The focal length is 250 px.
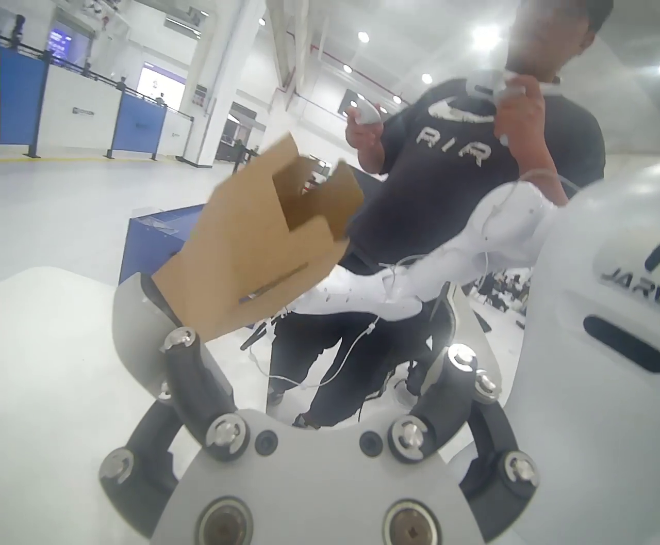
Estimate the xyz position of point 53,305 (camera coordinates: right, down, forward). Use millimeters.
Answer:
(-550, 69, 469)

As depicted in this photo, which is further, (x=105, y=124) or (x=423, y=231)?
(x=105, y=124)

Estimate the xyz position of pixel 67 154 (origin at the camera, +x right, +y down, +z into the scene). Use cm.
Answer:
(-354.5, -165.1, 316.7)

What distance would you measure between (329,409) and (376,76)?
27.296ft

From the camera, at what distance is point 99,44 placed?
4163 mm

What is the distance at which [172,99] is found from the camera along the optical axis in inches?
205.28

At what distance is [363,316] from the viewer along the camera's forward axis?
0.769 m

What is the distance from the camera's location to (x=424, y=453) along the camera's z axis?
0.055m

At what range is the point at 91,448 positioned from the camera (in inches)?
12.11

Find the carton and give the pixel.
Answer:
[258,247]

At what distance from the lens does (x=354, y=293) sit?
0.494 metres

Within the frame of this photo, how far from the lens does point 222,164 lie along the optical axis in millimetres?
6776

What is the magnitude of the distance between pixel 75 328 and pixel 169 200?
344.8 cm

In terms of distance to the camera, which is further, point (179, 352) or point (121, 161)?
point (121, 161)

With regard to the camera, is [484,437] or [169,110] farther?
[169,110]

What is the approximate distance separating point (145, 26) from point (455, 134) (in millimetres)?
7481

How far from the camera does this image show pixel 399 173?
0.705m
